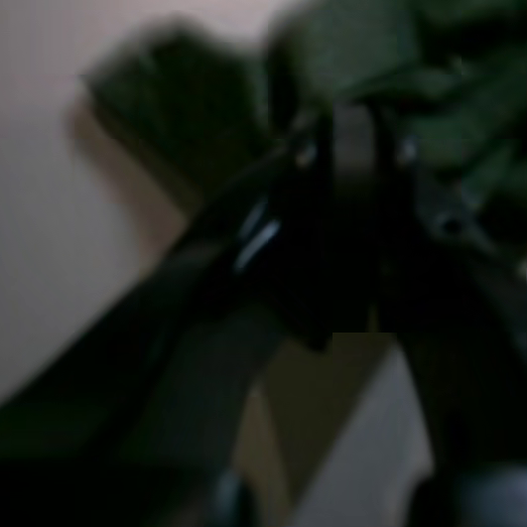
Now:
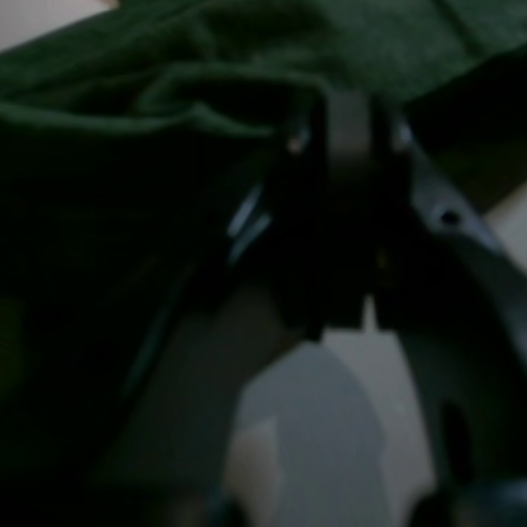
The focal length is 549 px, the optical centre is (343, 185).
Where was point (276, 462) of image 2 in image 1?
hidden
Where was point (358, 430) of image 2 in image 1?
out of view
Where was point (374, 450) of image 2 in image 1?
out of view
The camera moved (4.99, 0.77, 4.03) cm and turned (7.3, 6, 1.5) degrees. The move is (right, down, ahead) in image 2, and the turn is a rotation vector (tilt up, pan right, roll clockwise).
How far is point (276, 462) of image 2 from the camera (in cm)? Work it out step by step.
Same point in image 1: hidden, so can't triangulate
Depth ≈ 14.8 cm
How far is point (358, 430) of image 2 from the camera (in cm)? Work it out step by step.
Same point in image 1: out of view, so can't triangulate
Depth ≈ 15.5 cm
